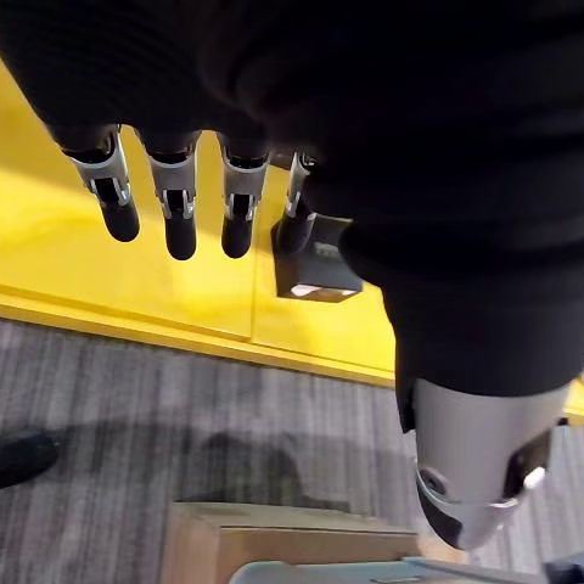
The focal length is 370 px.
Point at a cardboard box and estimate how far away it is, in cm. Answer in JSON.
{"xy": [214, 538], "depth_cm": 42.6}
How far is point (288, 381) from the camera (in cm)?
67.2
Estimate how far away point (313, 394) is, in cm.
68.6
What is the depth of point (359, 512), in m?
0.654
